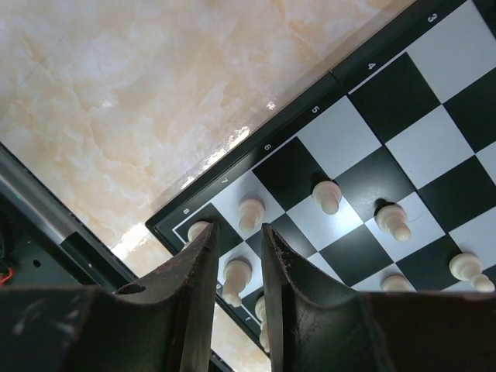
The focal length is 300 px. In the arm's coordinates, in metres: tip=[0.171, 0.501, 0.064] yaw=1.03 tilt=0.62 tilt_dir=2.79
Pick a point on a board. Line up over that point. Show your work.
Board: pixel (397, 125)
Where the gripper would land: (243, 221)
Offset right in the image ≈ 0.076 m
Offset up in the image ≈ 0.049 m
Image right, in the arm's axes = (cos(yaw), sin(yaw)) = (cos(1.03), sin(1.03)) = (0.515, 0.857)
Image up, in the arm's axes = (-sin(yaw), cos(yaw)) = (-0.857, 0.515)
Move = offset right × image right + offset up × image up = 0.076 × (0.515, 0.857) + 0.049 × (-0.857, 0.515) = (-0.003, 0.090) m
New position = tip + move = (0.171, 0.501) + (-0.003, 0.090) = (0.168, 0.591) m
Length of the move = √((-0.003)² + 0.090²) = 0.090 m
Lined up already (within 0.02 m)? 0.090 ≥ 0.02, so no
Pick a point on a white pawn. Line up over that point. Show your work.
White pawn: pixel (391, 220)
Where the gripper would land: (243, 221)
Offset right in the image ≈ 0.077 m
Offset up in the image ≈ 0.002 m
Image right, in the arm's axes = (cos(yaw), sin(yaw)) = (cos(1.03), sin(1.03)) = (0.515, 0.857)
Image up, in the arm's axes = (-sin(yaw), cos(yaw)) = (-0.857, 0.515)
Move = offset right × image right + offset up × image up = 0.077 × (0.515, 0.857) + 0.002 × (-0.857, 0.515) = (0.038, 0.067) m
New position = tip + move = (0.171, 0.501) + (0.038, 0.067) = (0.209, 0.568) m
Length of the move = √(0.038² + 0.067²) = 0.077 m
Lined up already (within 0.02 m)? 0.077 ≥ 0.02, so no
